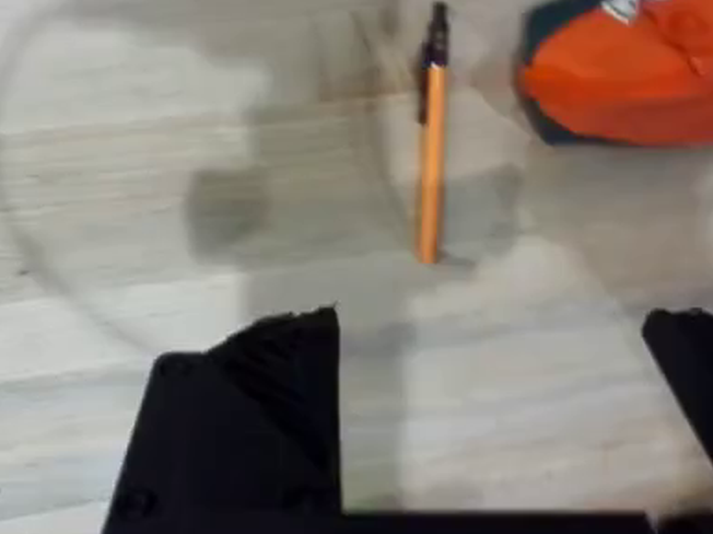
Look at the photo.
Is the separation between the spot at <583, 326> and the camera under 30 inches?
yes
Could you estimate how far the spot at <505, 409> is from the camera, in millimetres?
449
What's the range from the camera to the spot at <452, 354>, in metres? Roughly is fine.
0.43
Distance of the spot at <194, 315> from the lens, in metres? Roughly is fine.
0.40
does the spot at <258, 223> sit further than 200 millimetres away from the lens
yes
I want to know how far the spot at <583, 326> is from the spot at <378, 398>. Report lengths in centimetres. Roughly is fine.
14
